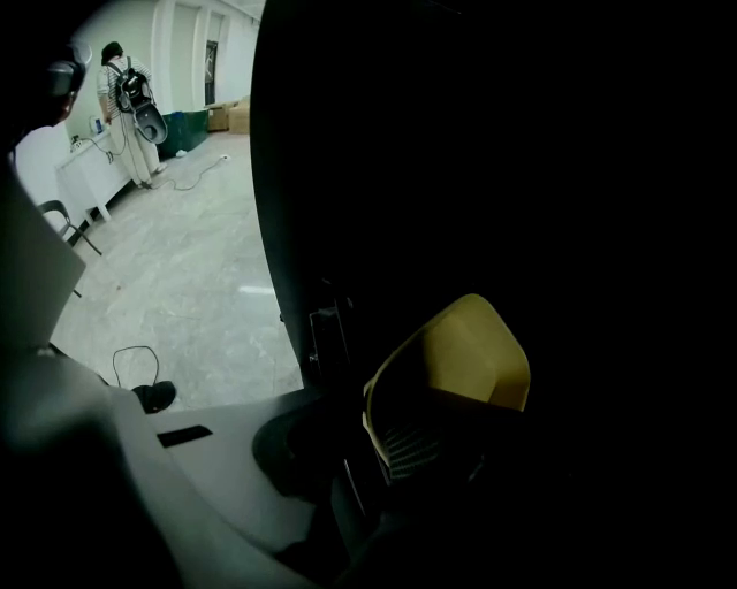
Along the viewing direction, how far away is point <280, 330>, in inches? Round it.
31 in.
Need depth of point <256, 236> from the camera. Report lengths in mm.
993 mm.
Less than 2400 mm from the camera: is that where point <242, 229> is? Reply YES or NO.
YES.
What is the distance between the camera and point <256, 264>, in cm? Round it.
90 cm.
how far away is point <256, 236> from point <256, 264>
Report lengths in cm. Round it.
24 cm.
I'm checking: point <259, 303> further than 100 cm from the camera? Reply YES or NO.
NO.
